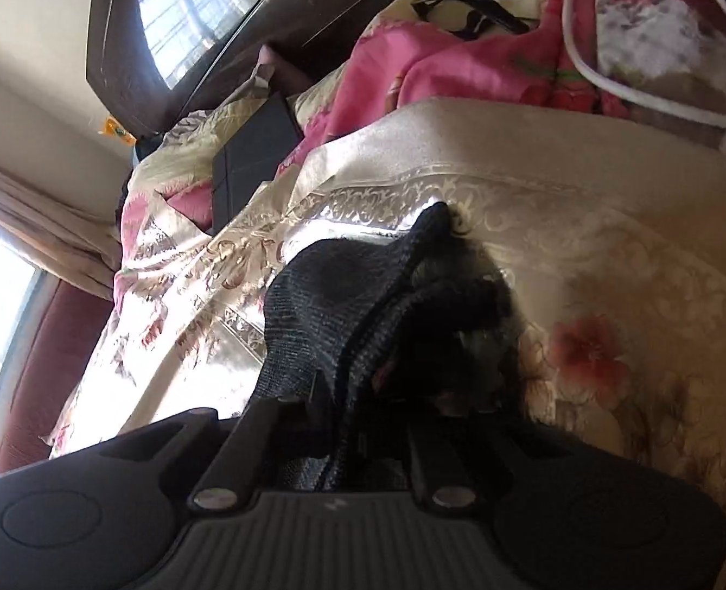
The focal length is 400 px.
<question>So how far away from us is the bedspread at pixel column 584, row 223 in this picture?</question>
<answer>~114 mm</answer>
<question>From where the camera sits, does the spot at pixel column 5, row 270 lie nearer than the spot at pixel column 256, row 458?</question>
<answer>No</answer>
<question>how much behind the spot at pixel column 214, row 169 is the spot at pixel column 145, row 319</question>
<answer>~88 mm</answer>
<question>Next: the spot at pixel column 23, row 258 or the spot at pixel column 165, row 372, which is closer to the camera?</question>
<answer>The spot at pixel column 165, row 372</answer>
